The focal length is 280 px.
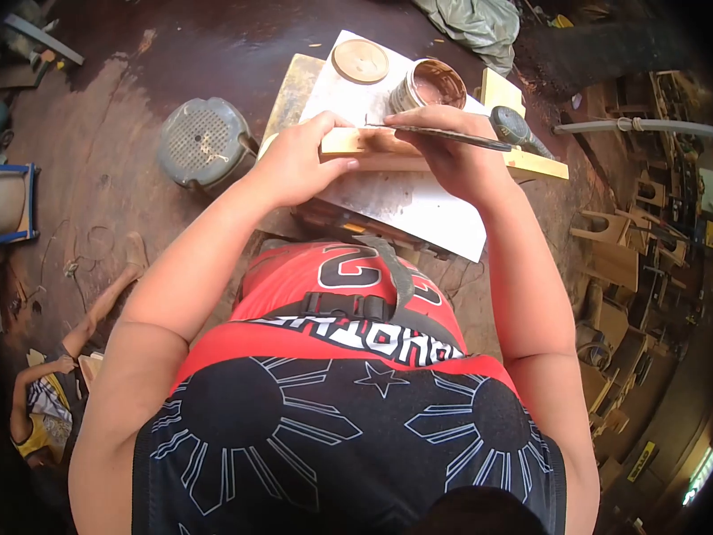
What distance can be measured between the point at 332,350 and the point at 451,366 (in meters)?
0.098

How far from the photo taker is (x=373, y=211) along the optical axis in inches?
20.98

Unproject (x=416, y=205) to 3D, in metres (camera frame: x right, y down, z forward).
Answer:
(0.126, -0.129, 0.555)

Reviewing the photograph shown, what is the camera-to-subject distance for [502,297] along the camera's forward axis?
0.975 ft

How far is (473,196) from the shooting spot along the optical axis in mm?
258

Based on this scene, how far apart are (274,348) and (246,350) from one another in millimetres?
20

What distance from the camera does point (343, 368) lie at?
18.9 centimetres

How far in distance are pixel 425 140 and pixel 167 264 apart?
30.3cm

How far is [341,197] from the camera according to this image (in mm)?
511

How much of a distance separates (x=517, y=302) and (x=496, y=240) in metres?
0.074

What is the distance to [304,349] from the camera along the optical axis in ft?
0.618

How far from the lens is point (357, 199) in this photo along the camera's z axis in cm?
51.9

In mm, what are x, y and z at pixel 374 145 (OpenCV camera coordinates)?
(24, -155, 325)

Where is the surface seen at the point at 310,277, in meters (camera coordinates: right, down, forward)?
(-0.049, 0.011, 0.287)

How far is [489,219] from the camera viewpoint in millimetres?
267

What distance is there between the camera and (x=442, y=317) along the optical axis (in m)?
0.288
